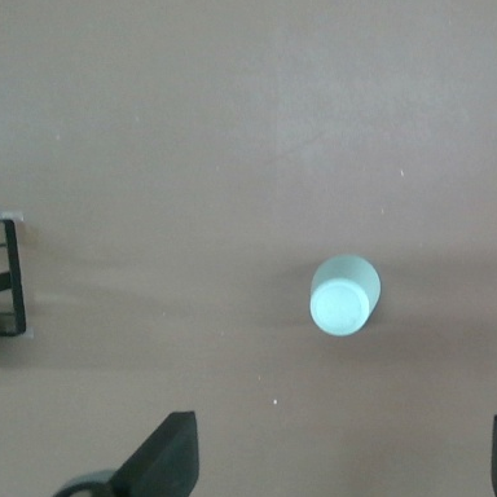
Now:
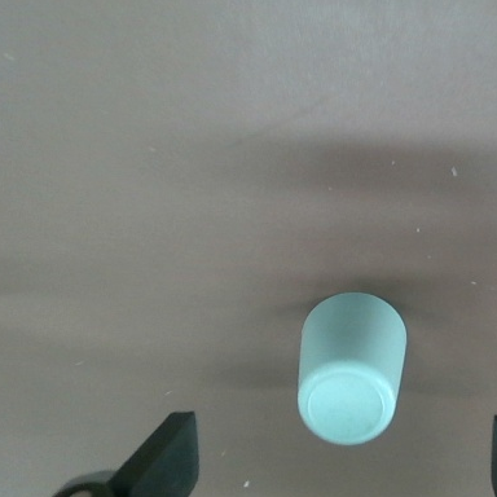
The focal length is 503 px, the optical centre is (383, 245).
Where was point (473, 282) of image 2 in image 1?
[420, 244]
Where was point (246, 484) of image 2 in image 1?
[275, 403]
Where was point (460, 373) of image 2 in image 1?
[418, 309]
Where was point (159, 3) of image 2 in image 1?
[224, 84]
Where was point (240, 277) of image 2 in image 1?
[271, 248]
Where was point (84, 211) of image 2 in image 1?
[174, 210]
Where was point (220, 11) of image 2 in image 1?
[259, 86]
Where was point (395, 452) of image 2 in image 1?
[378, 372]
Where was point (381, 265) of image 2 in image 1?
[360, 236]
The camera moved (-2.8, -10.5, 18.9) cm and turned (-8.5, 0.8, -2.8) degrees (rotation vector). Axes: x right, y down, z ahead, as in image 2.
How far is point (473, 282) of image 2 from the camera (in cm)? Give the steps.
Match in image 1: (420, 244)
Lens distortion: small
Without the rotation = (420, 244) rotated by (8.5, -0.8, 2.8) degrees = (415, 171)
Shift in y = 171 - 282 = -111 px
Pixels from centre = 171 - 245 = -74 px
Depth = (focal length * move down - pixels from centre * move ahead) / shift = (503 * (-10.5) - (-74) * 18.9) / (-111) = (-5281.5 - (-1398.6)) / (-111) = -3882.9 / (-111) = 35.0 cm
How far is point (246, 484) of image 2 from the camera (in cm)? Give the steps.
Match in image 1: (275, 403)
Lens distortion: small
Without the rotation = (275, 403) rotated by (8.5, -0.8, 2.8) degrees = (266, 319)
Shift in y = 319 - 484 = -165 px
Pixels from centre = 319 - 245 = 74 px
Depth = (focal length * move down - pixels from centre * move ahead) / shift = (503 * (-10.5) - 74 * 18.9) / (-165) = (-5281.5 - 1398.6) / (-165) = -6680.1 / (-165) = 40.5 cm
